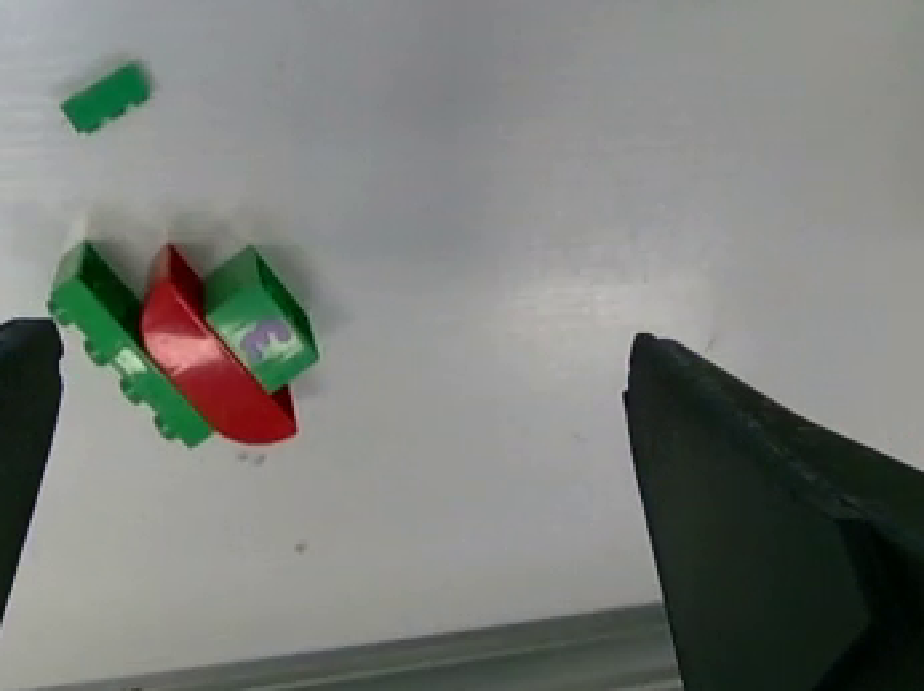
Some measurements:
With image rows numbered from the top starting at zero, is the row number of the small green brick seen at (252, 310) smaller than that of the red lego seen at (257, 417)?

yes

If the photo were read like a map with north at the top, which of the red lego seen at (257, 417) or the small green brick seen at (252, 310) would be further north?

the small green brick

